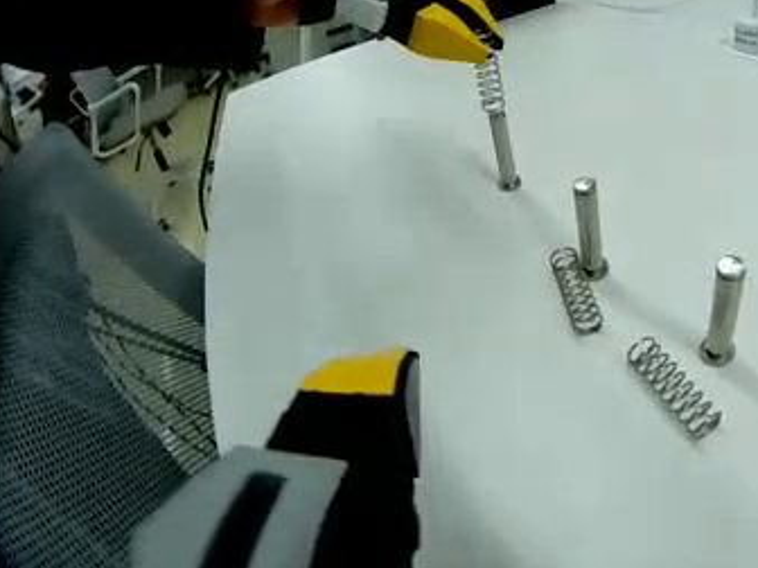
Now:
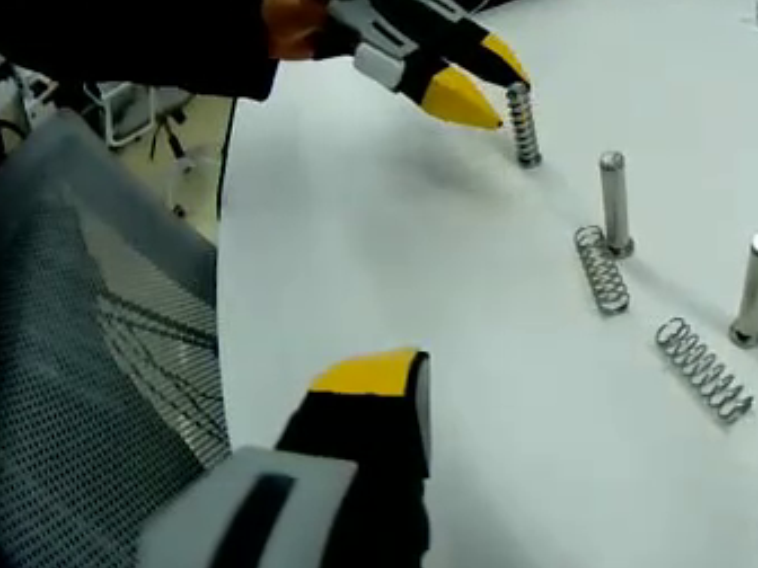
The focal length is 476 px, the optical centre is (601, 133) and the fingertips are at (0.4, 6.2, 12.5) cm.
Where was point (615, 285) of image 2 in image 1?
[588, 306]
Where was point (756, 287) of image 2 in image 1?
[724, 307]
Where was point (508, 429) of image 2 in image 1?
[491, 438]
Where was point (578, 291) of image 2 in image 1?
[554, 311]
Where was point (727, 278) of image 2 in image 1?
[697, 298]
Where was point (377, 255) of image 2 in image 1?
[361, 272]
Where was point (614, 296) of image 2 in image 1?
[588, 316]
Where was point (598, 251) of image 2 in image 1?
[573, 273]
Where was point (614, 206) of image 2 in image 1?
[588, 229]
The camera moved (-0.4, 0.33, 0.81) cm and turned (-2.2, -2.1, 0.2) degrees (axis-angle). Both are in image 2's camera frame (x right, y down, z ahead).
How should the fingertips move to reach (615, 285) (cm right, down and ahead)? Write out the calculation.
Match in image 1: (588, 306)
Lens distortion: small
Corrected for the turn = (588, 306) rotated by (2.2, 2.1, -0.2) degrees = (606, 286)
Disparity in x = 606 − 615 = -9 px, too small to triangulate
Depth ≈ 21.5 cm
Right of the camera ≈ 0.7 cm
Down from the camera ≈ 7.1 cm
Offset = (right, down, depth) − fingertips = (0.7, 7.1, 21.5) − (0.4, 6.2, 12.5) = (0.3, 0.9, 9.0) cm
Would closing now pinch that exact spot? no
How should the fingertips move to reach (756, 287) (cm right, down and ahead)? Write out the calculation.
Match in image 1: (724, 307)
Lens distortion: too large to triangulate
Depth ≈ 16.8 cm
Right of the camera ≈ 5.9 cm
Down from the camera ≈ 5.9 cm
Offset = (right, down, depth) − fingertips = (5.9, 5.9, 16.8) − (0.4, 6.2, 12.5) = (5.5, -0.3, 4.3) cm
Would closing now pinch that exact spot? no
